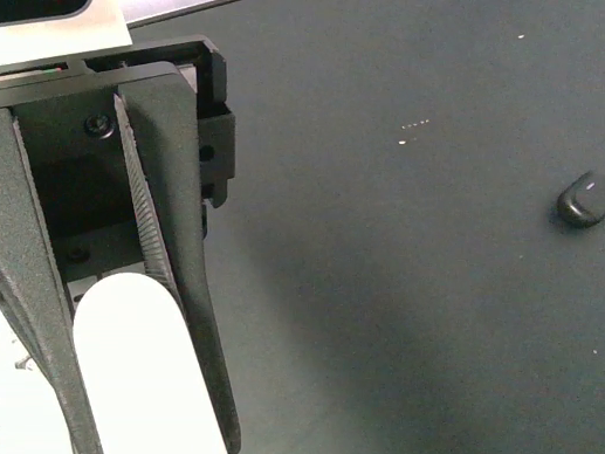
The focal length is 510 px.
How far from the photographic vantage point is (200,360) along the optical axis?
0.397 feet

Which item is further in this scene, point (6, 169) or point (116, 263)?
point (116, 263)

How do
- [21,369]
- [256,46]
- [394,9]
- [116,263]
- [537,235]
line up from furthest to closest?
[394,9], [256,46], [537,235], [21,369], [116,263]

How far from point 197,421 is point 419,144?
1.497 ft

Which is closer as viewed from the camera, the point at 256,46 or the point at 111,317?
the point at 111,317

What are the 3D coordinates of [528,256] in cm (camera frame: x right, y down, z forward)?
(19.8, 2.6, 46.8)

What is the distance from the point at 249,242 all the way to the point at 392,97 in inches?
9.13

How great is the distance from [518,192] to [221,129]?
0.41 m

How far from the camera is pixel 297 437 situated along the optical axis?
0.38 m

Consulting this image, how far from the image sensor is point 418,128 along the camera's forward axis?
534 millimetres

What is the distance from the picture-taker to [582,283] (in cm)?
45.9

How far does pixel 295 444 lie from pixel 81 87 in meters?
0.32

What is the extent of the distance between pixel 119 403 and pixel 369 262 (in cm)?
36.1

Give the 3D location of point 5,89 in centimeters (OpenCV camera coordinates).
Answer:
(-7.6, -3.5, 12.2)

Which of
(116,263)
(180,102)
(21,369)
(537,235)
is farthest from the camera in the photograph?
(537,235)

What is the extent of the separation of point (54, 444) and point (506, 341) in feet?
1.18

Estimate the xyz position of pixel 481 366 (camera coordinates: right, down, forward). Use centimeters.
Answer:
(14.0, 11.0, 41.6)

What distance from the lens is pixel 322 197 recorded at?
1.588 feet

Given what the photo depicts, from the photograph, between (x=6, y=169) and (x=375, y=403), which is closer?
(x=6, y=169)

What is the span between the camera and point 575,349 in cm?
42.9

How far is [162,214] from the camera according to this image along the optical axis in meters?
0.12

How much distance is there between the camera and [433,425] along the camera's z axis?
39.1cm

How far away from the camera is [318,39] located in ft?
1.94
